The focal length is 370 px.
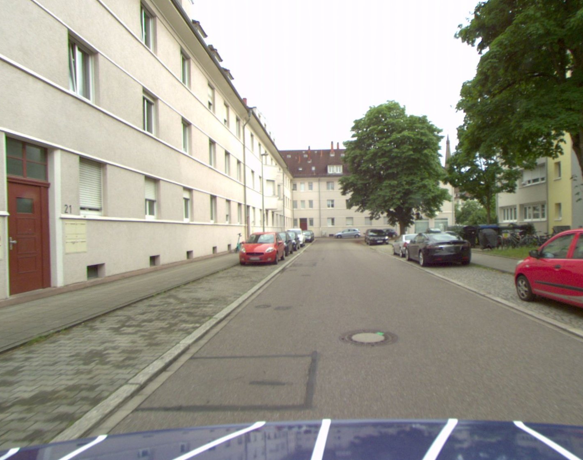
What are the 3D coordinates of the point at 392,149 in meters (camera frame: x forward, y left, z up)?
(42.12, -11.86, 9.20)

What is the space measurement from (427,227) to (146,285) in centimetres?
5713

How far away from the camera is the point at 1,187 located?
785cm

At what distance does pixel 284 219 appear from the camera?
51263 millimetres

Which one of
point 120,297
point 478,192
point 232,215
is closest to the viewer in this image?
point 120,297

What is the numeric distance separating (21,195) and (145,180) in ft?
17.3

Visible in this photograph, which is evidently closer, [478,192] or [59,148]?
[59,148]

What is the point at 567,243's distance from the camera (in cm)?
611

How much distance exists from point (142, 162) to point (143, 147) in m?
0.59

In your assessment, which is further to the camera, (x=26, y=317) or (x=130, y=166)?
(x=130, y=166)

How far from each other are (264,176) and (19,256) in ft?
93.9

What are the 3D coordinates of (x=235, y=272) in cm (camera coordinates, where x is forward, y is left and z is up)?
(1515, 212, -169)

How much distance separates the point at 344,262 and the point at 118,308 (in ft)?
37.6

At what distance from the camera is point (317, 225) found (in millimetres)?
62898

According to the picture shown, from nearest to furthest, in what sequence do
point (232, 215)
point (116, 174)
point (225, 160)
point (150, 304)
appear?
point (150, 304) → point (116, 174) → point (225, 160) → point (232, 215)

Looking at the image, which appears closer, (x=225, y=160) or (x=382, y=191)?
(x=225, y=160)

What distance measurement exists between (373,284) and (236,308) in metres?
4.53

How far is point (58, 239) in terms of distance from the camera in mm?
9210

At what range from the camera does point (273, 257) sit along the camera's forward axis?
650 inches

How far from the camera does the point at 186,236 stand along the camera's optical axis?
16777 millimetres

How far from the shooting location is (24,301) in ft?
27.6

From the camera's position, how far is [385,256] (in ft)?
73.1

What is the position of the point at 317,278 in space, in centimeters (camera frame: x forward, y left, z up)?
(1271, -96, -166)
